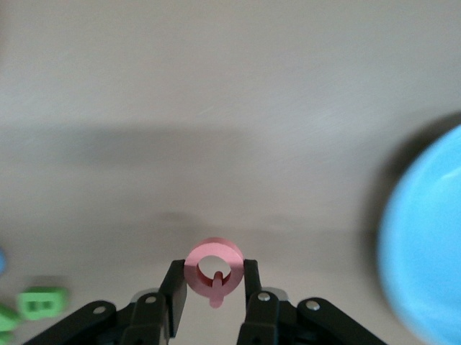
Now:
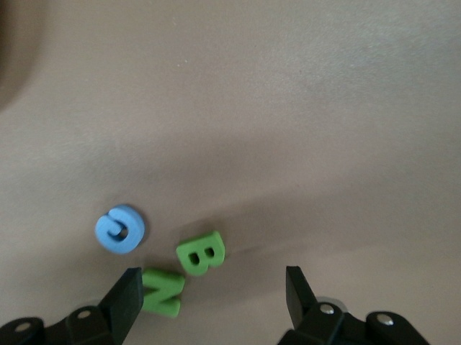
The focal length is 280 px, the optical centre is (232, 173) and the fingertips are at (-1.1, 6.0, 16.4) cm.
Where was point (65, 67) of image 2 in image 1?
out of view
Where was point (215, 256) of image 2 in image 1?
[51, 309]
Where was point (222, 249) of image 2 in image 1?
[60, 305]
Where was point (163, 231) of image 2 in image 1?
[16, 274]
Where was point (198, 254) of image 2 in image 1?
[37, 303]
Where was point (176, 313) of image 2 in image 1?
out of view
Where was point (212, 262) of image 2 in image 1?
[46, 313]
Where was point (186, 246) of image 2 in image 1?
[29, 294]
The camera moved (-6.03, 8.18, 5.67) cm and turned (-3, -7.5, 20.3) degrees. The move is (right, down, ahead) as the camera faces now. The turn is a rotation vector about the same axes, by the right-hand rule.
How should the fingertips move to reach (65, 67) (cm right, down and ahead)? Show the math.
In image 1: out of view, so can't triangulate
Depth ≈ 17.7 cm
Right of the camera ≈ -10.7 cm
Down from the camera ≈ -6.8 cm
From the fingertips = (right, down, depth) - fingertips = (-10.7, -6.8, 17.7) - (-1.1, 6.0, 16.4) = (-9.6, -12.8, 1.3) cm
Between the fingers? no
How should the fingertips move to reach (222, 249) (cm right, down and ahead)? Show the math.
In image 1: (60, 305)
Lens distortion: small
Corrected for the turn = (60, 305) rotated by (3, 7.5, -20.3) degrees = (158, 322)
Parallax in y = 322 - 249 = 73 px
Pixels from centre = 322 - 173 = 149 px
Depth = (focal length × move down - pixels from centre × move ahead) / parallax = (280 × 8.18 - 149 × 5.67) / 73 = (2290.4 - 844.83) / 73 = 1445.57 / 73 = 19.8 cm
Right of the camera = (x - centre x) × depth / focal length = (222 - 232) × 19.8 / 280 = -0.7 cm
Down from the camera = (y - centre y) × depth / focal length = (249 - 173) × 19.8 / 280 = 5.4 cm
From the fingertips = (right, down, depth) - fingertips = (-0.7, 5.4, 19.8) - (-1.1, 6.0, 16.4) = (0.4, -0.6, 3.4) cm
Between the fingers? no
